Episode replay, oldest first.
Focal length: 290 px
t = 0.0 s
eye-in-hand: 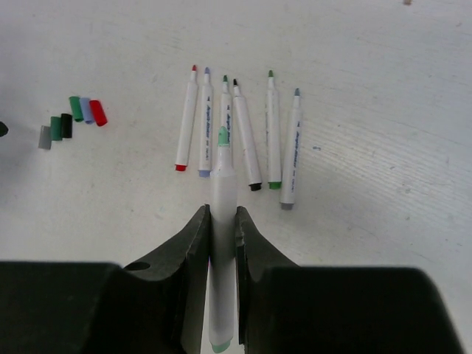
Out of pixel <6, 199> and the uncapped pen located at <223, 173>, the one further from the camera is pixel <6, 199>.
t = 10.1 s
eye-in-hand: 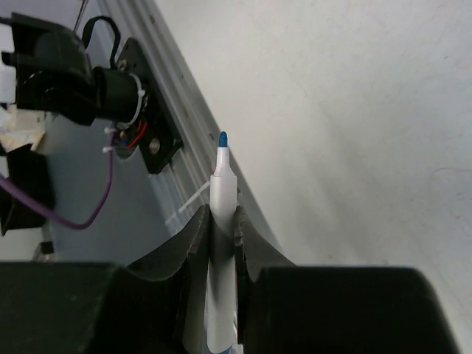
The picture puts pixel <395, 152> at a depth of 18.3 cm.
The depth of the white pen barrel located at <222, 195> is 13.9 cm.
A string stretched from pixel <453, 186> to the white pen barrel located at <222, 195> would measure 13.2 cm.
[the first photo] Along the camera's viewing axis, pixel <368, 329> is 3.1 cm out.
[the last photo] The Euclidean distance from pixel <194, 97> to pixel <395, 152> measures 21.7 cm.
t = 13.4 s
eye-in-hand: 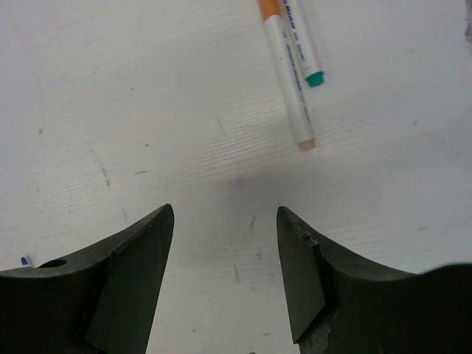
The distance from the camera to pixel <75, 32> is 22.7 cm.
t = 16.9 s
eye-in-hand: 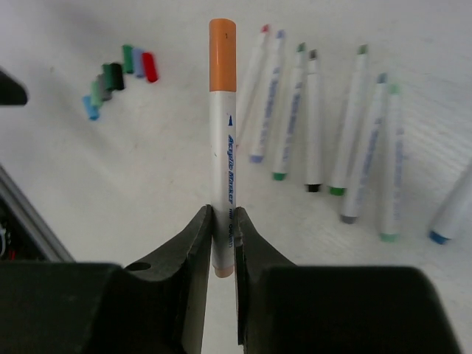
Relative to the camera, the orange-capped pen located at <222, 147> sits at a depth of 13.3 cm.
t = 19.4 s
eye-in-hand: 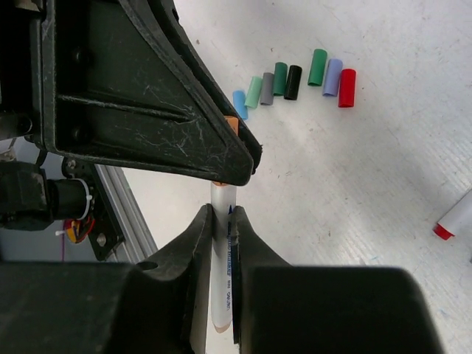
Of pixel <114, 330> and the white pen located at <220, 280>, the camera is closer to pixel <114, 330>.
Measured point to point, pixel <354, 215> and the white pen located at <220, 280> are 14.3 cm apart.
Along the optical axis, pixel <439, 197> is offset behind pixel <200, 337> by 10.6 cm.
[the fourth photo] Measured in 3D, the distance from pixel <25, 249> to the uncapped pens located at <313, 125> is 50.4 cm.
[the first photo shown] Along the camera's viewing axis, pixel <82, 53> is 36.1 cm out.
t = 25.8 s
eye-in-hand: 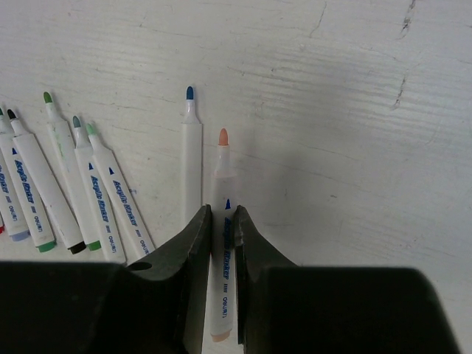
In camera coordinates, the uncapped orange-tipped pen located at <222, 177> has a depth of 13.0 cm.
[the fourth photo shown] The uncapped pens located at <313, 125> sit 22.6 cm from the camera.
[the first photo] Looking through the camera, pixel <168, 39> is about 31.8 cm away.
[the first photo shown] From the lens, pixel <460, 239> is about 22.8 cm away.
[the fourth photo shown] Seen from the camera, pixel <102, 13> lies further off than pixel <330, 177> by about 12.0 cm.
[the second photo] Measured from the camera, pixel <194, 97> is 32.3 cm away.
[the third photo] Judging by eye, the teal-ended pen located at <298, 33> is 19.3 cm from the camera.
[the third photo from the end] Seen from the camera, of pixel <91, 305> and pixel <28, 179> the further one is pixel <28, 179>.
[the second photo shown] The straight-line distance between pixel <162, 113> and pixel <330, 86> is 20.9 cm.
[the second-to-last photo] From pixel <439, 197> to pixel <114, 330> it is 23.8 cm.
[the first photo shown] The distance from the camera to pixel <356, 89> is 25.4 cm.
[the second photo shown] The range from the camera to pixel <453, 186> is 16.2 cm.
